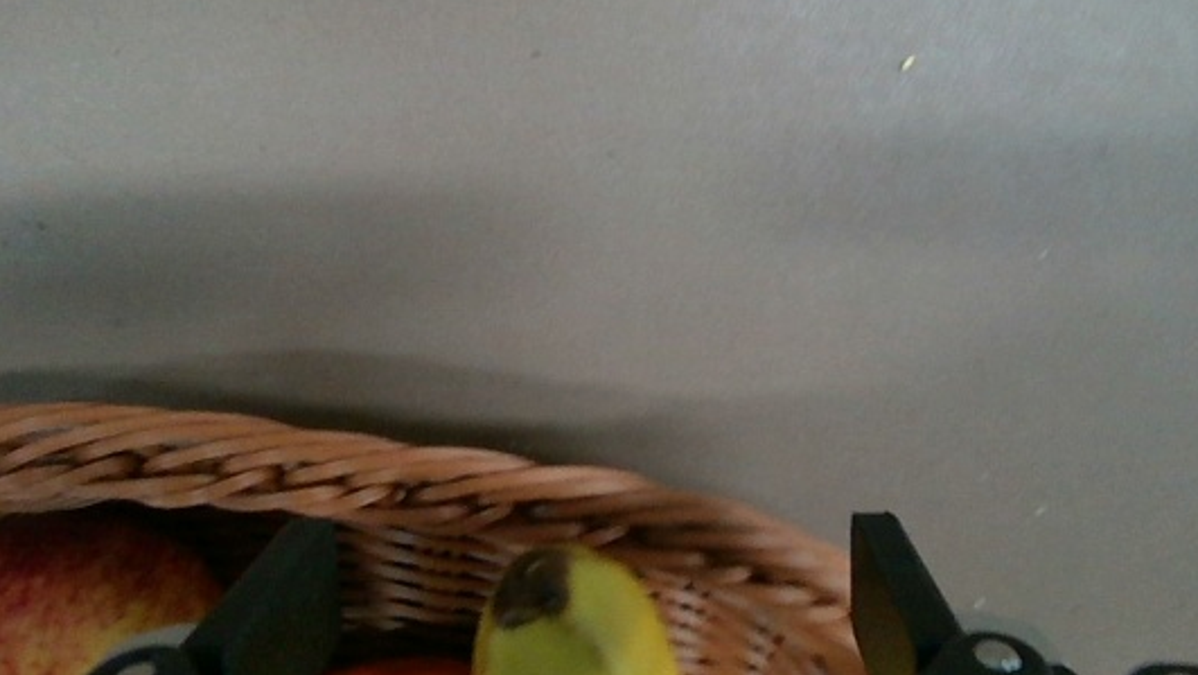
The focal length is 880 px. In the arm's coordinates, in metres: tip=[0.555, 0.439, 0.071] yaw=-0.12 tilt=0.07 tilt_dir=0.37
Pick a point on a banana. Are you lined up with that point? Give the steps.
Banana: at (583, 662)
Going straight down, the gripper lands at: (595, 531)
Offset right in the image ~ -0.003 m
Offset up in the image ~ -0.012 m
Image right, in the arm's axes = (cos(yaw), sin(yaw)) = (cos(-0.12), sin(-0.12)) = (0.993, -0.120)
Image up, in the arm's axes = (-sin(yaw), cos(yaw)) = (0.120, 0.993)
Move = offset right * image right + offset up * image up = -0.003 * (0.993, -0.120) + (-0.012) * (0.120, 0.993) = (-0.004, -0.012) m
Goal = tip + move = (0.555, 0.439) + (-0.004, -0.012) = (0.551, 0.427) m
Distance to move = sqrt((-0.004)**2 + (-0.012)**2) = 0.013 m
Lined up (within 0.02 m)? 0.013 < 0.02, so yes
